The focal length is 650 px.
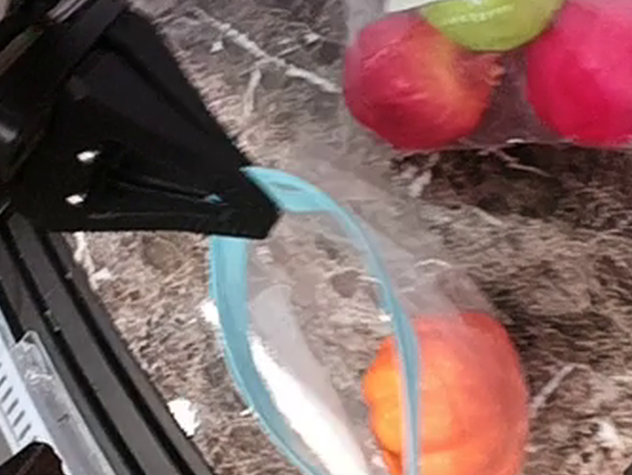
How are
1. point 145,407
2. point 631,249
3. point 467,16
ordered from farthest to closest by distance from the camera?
point 145,407 > point 631,249 > point 467,16

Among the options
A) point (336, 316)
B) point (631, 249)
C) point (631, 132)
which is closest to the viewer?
point (631, 132)

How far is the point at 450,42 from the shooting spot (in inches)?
10.95

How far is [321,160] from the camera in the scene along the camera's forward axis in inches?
14.63

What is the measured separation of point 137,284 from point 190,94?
0.235 m

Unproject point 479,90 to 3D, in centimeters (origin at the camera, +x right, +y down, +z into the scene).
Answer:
(7.5, -6.7, 28.8)

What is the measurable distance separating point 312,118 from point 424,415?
0.685 feet

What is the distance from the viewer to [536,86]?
0.893 feet

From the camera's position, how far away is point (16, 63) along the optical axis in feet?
0.514

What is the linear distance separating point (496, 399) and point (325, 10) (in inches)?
10.67

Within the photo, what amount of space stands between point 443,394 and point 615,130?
0.137m

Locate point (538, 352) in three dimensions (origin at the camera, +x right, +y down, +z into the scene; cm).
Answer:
(10.6, 5.7, 29.9)

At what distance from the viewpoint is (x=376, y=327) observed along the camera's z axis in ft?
1.097

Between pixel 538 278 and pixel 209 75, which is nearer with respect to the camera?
pixel 538 278

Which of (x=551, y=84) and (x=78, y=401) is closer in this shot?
(x=551, y=84)

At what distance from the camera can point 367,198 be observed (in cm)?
35.5

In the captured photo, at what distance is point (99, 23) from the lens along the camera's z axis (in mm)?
178

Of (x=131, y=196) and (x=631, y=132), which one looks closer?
(x=131, y=196)

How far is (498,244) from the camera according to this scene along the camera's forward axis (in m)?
0.319

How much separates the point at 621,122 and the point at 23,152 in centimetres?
23.3

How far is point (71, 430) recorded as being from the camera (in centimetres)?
39.1

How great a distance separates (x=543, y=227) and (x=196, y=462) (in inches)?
9.04

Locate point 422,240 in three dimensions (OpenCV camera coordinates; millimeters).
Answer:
(55, 2, 336)
